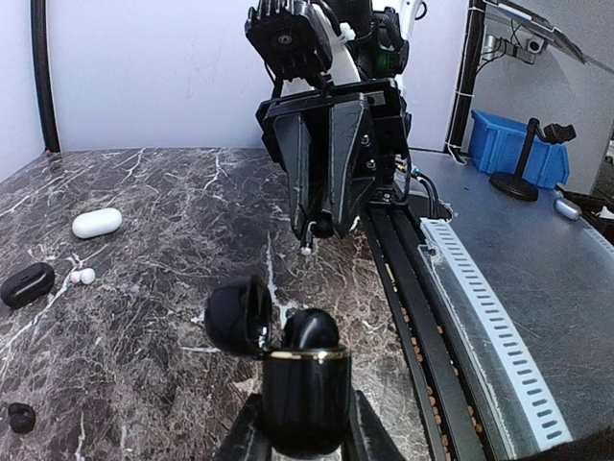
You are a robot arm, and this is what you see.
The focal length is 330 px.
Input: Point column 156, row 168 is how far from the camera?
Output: About 54.1cm.
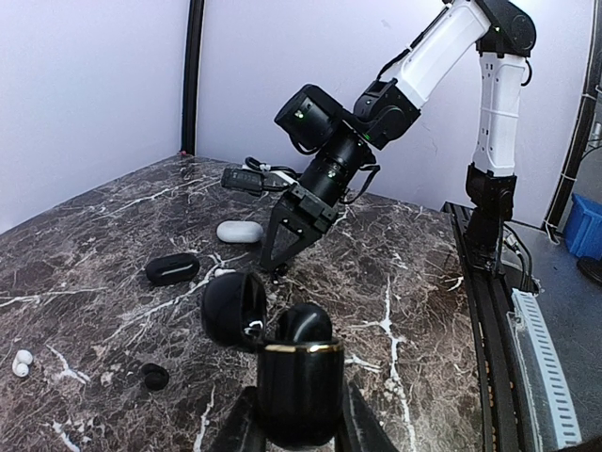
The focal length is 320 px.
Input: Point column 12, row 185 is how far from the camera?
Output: About 41.5cm.
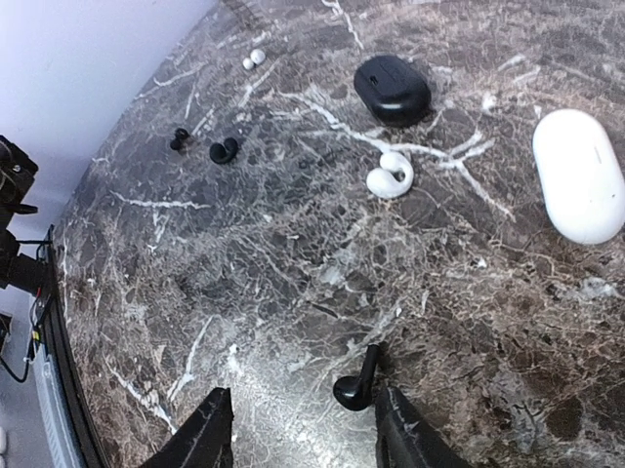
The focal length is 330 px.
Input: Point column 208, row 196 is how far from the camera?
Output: About 27.6cm.
